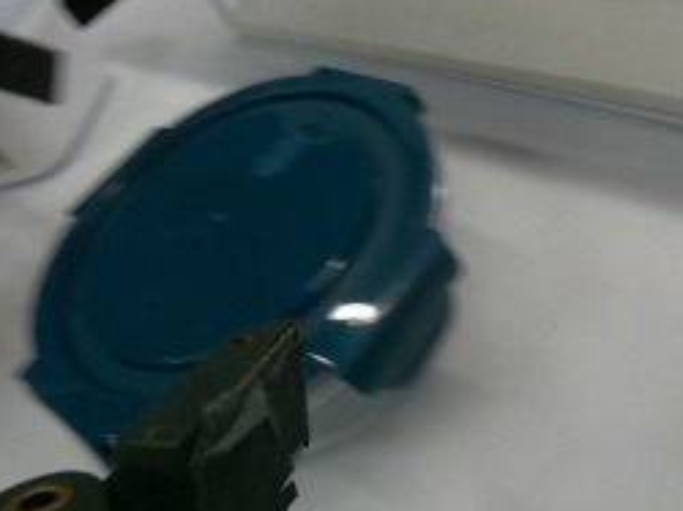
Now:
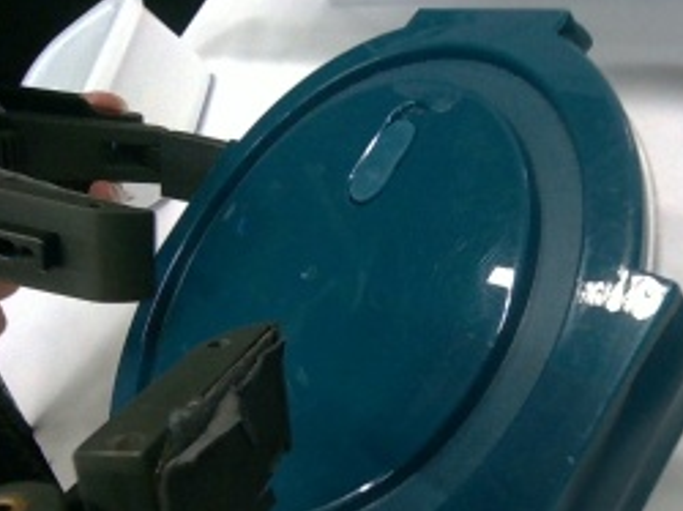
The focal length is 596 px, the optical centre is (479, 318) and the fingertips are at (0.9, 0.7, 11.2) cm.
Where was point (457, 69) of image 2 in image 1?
[339, 110]
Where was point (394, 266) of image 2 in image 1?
[283, 221]
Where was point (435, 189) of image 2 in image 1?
[316, 179]
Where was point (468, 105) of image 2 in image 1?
[344, 134]
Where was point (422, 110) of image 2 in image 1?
[312, 131]
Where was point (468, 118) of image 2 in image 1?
[341, 140]
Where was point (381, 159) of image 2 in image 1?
[279, 154]
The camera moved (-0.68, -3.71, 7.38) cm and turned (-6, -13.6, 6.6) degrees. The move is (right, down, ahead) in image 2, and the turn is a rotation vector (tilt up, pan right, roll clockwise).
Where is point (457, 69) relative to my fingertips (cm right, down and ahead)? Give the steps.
Same point in image 1: (339, 110)
Lens distortion: small, but the point shifts too little to triangulate reliably
Depth by eye ≈ 13.5 cm
Right of the camera = (x − centre x) × depth ÷ focal length = (457 − 479) × 13.5 ÷ 596 = -0.5 cm
Down from the camera = (y − centre y) × depth ÷ focal length = (69 − 318) × 13.5 ÷ 596 = -5.6 cm
From the fingertips = (right, down, depth) − fingertips = (-0.5, -5.6, 13.5) − (0.9, 0.7, 11.2) = (-1.4, -6.3, 2.3) cm
Is that point where the fingertips would close? no
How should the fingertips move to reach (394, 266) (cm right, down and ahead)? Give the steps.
Same point in image 1: (283, 221)
Lens distortion: small
Without the rotation = (283, 221) rotated by (6, 13.6, -6.6) degrees = (416, 177)
Parallax in y = 177 − 266 = -89 px
Pixels from centre = 177 − 318 = -141 px
Depth = (focal length × move down − pixels from centre × move ahead) ÷ parallax = (596 × (-3.71) − (-141) × 7.38) ÷ (-89) = (-2211.16 − (-1040.58)) ÷ (-89) = -1170.58 ÷ (-89) = 13.2 cm
Right of the camera = (x − centre x) × depth ÷ focal length = (394 − 479) × 13.2 ÷ 596 = -1.9 cm
Down from the camera = (y − centre y) × depth ÷ focal length = (266 − 318) × 13.2 ÷ 596 = -1.2 cm
From the fingertips = (right, down, depth) − fingertips = (-1.9, -1.2, 13.2) − (0.9, 0.7, 11.2) = (-2.8, -1.9, 2.0) cm
Is that point where the fingertips would close? no
